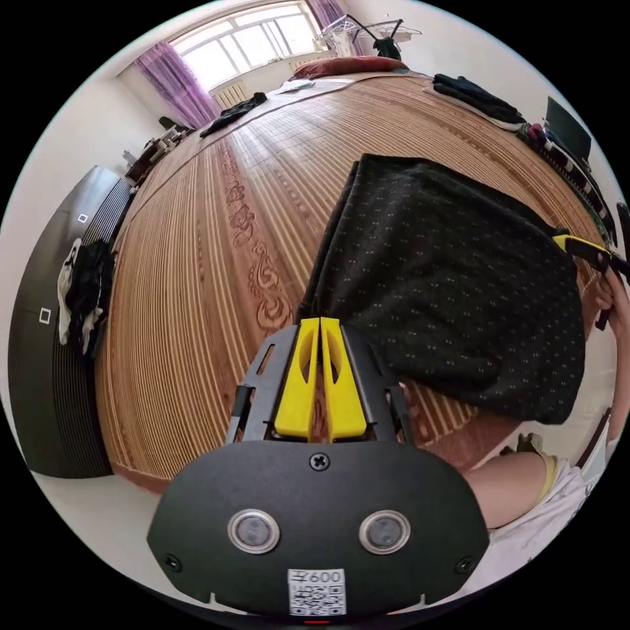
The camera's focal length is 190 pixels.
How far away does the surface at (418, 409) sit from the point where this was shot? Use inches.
4.6 inches

